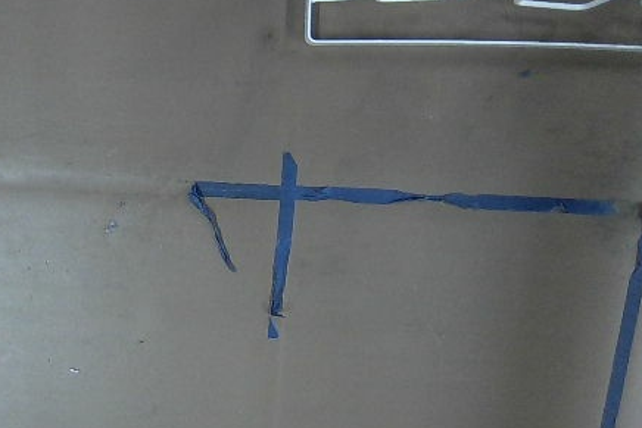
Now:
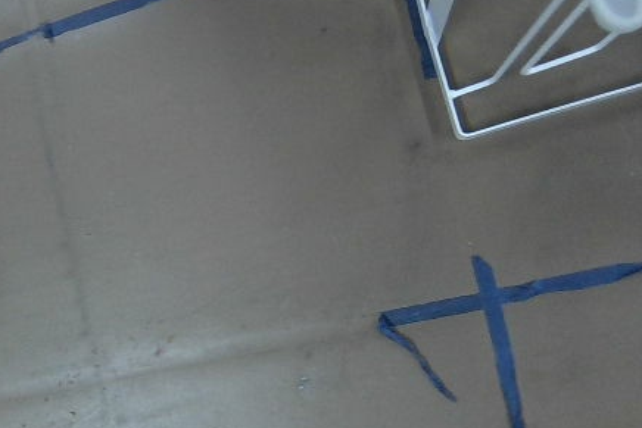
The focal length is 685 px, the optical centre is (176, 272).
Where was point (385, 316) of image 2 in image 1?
[197, 186]
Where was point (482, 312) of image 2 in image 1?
[278, 202]
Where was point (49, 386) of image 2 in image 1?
out of view
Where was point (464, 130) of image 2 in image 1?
[313, 35]
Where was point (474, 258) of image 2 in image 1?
[286, 154]
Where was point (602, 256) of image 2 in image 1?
[385, 180]
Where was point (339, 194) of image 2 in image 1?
[188, 61]
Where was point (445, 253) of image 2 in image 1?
[263, 143]
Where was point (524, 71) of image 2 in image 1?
out of view
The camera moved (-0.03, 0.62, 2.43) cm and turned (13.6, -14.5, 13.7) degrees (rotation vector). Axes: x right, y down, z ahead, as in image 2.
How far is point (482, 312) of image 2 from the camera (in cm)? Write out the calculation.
Match in image 1: (278, 202)
Lens distortion: small
With the camera's turn undone = (278, 202) rotated by (-13.6, 14.5, -13.7) degrees = (464, 320)
Disparity in x = 464 - 482 = -18 px
Pixels from centre = 464 - 176 = 288 px
Depth = (focal length × move right - pixels from centre × move ahead) / disparity = (685 × (-0.03) - 288 × 2.43) / (-18) = (-20.55 - 699.84) / (-18) = -720.39 / (-18) = 40.0 cm
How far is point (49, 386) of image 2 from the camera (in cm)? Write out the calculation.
Match in image 1: out of view, so can't triangulate
Depth ≈ 47.8 cm
